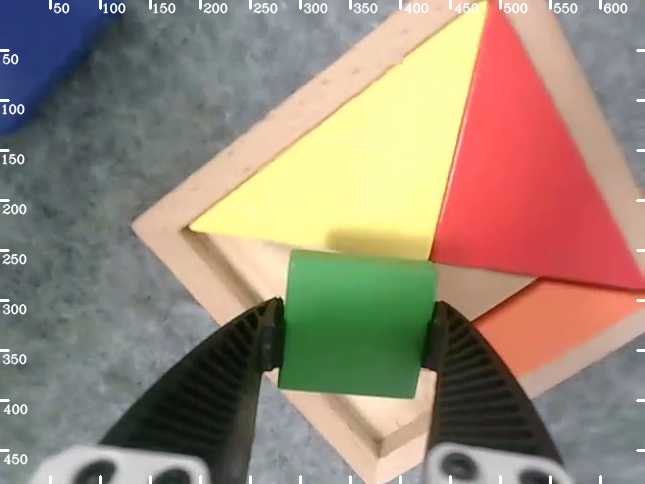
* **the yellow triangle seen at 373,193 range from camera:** 138mm
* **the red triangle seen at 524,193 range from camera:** 139mm
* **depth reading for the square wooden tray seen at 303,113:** 130mm
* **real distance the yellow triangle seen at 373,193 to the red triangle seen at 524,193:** 46mm
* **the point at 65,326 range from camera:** 156mm
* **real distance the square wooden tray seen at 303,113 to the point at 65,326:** 107mm
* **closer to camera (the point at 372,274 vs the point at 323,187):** the point at 372,274
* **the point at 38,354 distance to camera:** 158mm
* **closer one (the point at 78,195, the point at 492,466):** the point at 492,466
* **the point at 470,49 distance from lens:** 127mm
